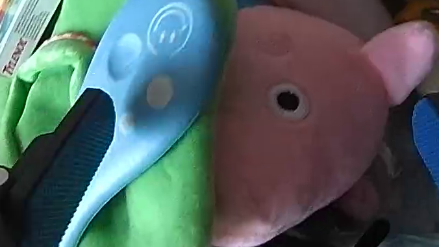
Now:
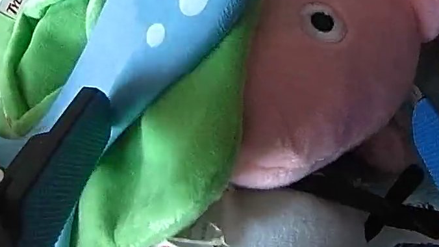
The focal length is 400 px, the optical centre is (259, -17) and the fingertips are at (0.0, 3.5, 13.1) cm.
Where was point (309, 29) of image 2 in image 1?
[275, 109]
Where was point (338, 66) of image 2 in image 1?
[303, 142]
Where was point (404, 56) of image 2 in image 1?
[370, 125]
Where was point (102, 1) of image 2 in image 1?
[82, 77]
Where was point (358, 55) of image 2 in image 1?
[323, 130]
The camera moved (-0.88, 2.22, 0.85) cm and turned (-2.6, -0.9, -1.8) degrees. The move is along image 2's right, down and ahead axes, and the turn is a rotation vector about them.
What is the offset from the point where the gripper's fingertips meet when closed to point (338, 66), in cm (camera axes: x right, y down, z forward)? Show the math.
In image 1: (303, 142)
Lens distortion: too large to triangulate
Depth by eye ≈ 11.5 cm
Right of the camera = (x − centre x) × depth / focal length = (338 − 259) × 11.5 / 400 = 2.3 cm
Down from the camera = (y − centre y) × depth / focal length = (66 − (-17)) × 11.5 / 400 = 2.4 cm
Offset = (right, down, depth) − fingertips = (2.3, 2.4, 11.5) − (0.0, 3.5, 13.1) = (2.3, -1.1, -1.6) cm
Between the fingers? maybe
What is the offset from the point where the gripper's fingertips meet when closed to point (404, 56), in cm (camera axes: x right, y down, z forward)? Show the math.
In image 1: (370, 125)
Lens distortion: too large to triangulate
Depth by eye ≈ 13.2 cm
Right of the camera ≈ 5.1 cm
Down from the camera ≈ 2.5 cm
Offset = (right, down, depth) − fingertips = (5.1, 2.5, 13.2) − (0.0, 3.5, 13.1) = (5.1, -1.0, 0.1) cm
Between the fingers? no
